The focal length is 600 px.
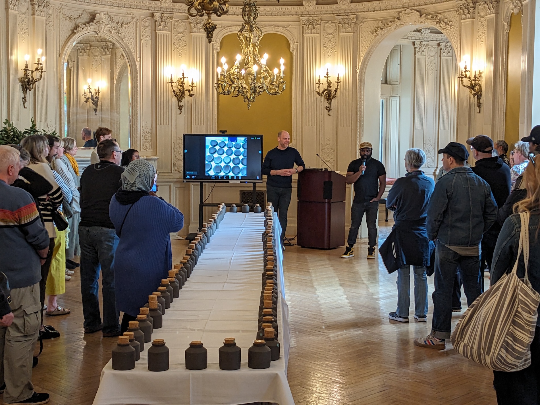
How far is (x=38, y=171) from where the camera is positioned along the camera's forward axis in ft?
15.0

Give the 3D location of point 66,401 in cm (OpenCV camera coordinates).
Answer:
(-124, 121, 364)

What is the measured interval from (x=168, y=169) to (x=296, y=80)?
268 centimetres

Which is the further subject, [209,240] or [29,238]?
[209,240]

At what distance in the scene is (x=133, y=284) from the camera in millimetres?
3762

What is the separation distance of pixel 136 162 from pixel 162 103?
6.46 metres

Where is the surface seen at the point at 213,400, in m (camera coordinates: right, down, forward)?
(-0.20, 0.71, 2.14)

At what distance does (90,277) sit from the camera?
4973 mm

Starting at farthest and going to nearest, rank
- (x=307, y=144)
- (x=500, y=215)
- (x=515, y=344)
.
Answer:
(x=307, y=144) > (x=500, y=215) > (x=515, y=344)

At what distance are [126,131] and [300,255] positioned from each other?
3763 mm

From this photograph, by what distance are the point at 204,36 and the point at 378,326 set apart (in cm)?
670

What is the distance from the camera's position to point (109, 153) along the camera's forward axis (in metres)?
4.77

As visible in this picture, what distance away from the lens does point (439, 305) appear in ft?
14.9

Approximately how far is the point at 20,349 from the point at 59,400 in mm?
415

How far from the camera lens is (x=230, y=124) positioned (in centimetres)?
1053

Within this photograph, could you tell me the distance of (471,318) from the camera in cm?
255

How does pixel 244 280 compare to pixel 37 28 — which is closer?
pixel 244 280

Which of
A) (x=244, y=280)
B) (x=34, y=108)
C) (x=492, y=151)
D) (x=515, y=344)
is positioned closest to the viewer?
(x=515, y=344)

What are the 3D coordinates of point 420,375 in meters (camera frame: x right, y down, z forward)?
(1.04, 1.19, 4.11)

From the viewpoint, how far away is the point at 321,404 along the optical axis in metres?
3.63

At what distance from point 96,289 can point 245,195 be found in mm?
5703

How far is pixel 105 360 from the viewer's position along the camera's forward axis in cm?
439

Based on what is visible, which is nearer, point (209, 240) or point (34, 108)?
point (209, 240)
